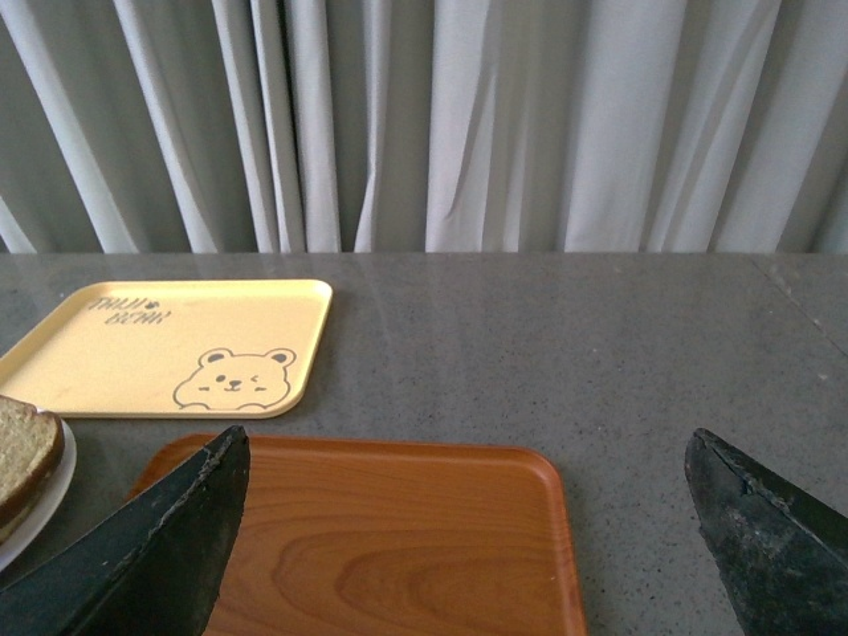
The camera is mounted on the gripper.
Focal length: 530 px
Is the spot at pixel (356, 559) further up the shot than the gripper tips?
No.
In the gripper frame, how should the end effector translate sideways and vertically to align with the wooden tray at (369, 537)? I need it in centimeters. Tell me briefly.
Move 4.5 centimeters left and 22.8 centimeters down.
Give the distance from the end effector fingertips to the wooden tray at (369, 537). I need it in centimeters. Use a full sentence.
The wooden tray at (369, 537) is located 28.0 centimeters from the end effector's fingertips.
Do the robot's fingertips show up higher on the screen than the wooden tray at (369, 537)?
Yes.
